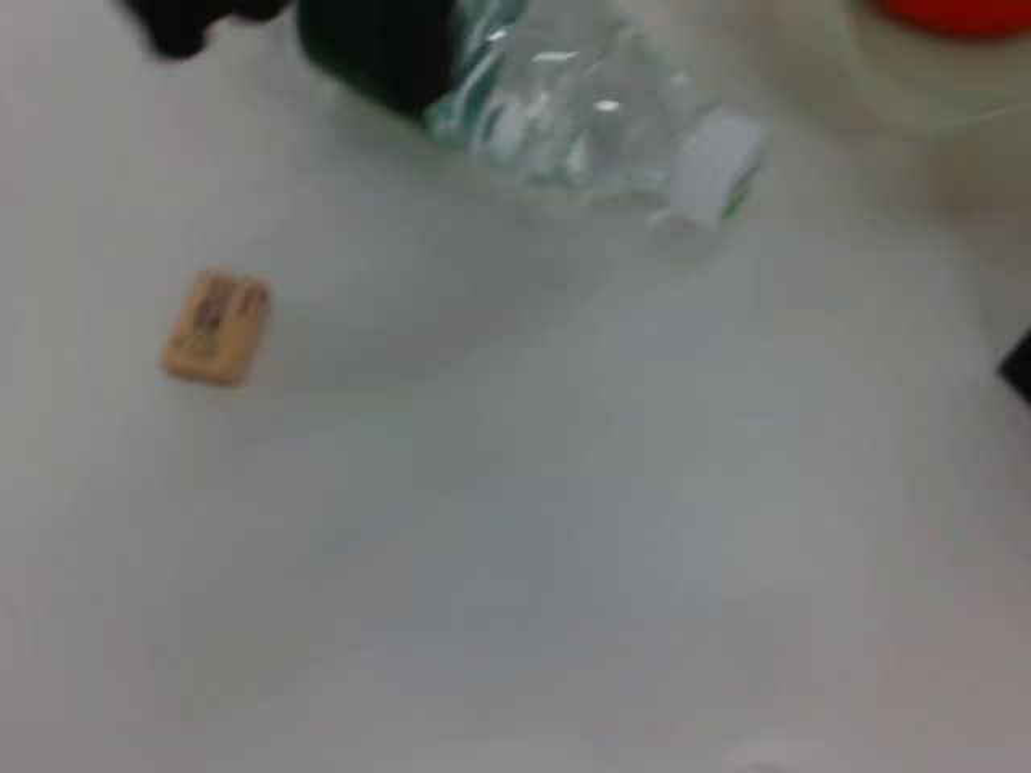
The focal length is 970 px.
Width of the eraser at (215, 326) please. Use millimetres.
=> 24 mm
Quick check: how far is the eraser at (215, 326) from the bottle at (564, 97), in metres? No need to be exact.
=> 0.12 m
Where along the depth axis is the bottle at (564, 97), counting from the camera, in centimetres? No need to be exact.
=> 29 cm
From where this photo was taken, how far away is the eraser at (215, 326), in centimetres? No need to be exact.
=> 29 cm
